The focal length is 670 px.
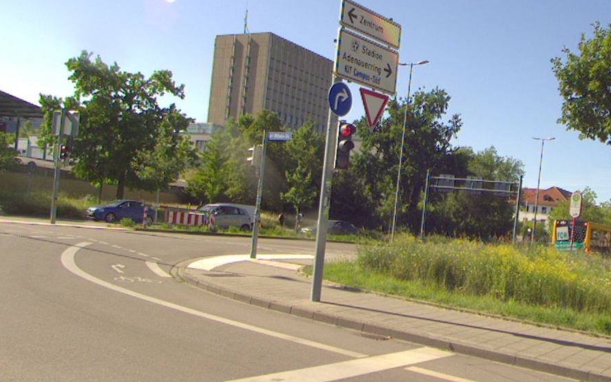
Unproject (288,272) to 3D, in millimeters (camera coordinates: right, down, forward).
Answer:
(-396, 1969, 16937)

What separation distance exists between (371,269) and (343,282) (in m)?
1.42

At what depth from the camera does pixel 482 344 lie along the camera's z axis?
31.0 feet

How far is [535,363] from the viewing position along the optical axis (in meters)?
8.58

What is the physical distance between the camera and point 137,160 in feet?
158

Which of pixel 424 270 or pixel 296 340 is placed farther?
pixel 424 270

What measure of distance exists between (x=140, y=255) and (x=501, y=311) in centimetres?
975

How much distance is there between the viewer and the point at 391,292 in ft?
44.9

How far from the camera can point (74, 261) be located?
15601 millimetres

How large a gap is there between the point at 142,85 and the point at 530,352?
53.5 meters

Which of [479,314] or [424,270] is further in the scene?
[424,270]

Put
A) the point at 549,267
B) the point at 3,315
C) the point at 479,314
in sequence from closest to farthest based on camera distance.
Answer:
the point at 3,315, the point at 479,314, the point at 549,267

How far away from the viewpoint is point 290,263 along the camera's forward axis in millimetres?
19170

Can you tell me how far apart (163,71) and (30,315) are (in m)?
50.4

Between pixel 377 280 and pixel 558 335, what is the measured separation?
195 inches

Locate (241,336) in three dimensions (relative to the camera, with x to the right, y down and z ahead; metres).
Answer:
(-0.81, 1.82, 8.81)

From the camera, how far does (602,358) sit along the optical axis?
29.8 ft

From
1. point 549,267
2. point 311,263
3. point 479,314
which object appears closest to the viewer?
point 479,314

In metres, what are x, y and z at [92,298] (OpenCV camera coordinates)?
(-3.21, 1.60, 10.72)

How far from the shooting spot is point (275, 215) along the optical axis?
68.6 metres

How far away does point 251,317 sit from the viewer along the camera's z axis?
10468 millimetres

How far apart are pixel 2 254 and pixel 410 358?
10.3 m

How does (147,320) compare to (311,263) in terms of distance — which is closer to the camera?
(147,320)
